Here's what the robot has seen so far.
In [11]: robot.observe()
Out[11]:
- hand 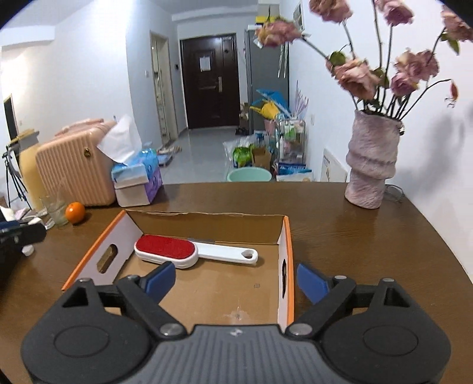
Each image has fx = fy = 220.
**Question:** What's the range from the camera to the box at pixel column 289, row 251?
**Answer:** The camera is 29.7 centimetres from the box at pixel column 289, row 251.

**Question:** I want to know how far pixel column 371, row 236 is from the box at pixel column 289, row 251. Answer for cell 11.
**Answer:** About 24.8 centimetres apart.

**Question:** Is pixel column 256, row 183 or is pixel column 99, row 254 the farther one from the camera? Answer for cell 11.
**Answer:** Pixel column 256, row 183 is more distant.

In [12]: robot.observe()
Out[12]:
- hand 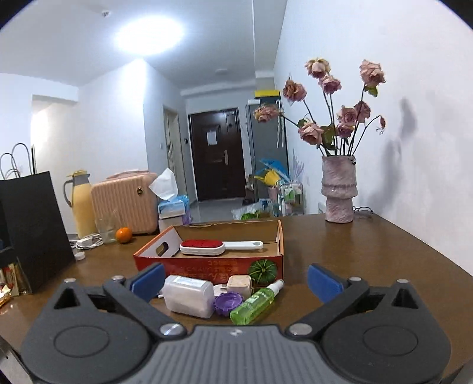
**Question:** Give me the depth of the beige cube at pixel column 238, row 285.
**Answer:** I'd estimate 38.1 centimetres.

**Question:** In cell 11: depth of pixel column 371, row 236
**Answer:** I'd say 41.1 centimetres.

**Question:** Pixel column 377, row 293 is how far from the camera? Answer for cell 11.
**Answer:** It's roughly 7.1 centimetres from the lens.

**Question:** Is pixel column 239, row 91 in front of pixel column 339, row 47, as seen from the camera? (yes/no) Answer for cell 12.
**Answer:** no

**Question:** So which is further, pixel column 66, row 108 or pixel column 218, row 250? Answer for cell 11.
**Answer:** Pixel column 66, row 108 is the farther one.

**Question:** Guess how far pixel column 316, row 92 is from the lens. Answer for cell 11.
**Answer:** About 144.4 centimetres.

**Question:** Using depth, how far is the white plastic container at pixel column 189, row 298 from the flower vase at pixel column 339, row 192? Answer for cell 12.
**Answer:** 58.6 centimetres or so.

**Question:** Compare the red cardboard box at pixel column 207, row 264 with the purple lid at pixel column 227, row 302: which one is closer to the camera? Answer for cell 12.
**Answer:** The purple lid is in front.

